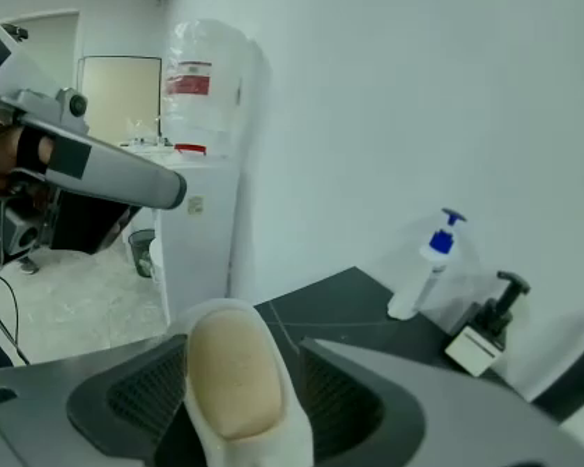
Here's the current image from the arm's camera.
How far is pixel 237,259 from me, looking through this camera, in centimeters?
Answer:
76.8
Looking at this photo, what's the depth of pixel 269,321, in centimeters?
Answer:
24.4
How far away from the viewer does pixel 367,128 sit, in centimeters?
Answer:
35.8
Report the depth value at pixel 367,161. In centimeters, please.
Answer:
37.1
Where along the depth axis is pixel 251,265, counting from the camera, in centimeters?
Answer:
70.3
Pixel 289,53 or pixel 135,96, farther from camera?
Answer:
pixel 135,96
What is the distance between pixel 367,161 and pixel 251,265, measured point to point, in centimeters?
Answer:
49.2
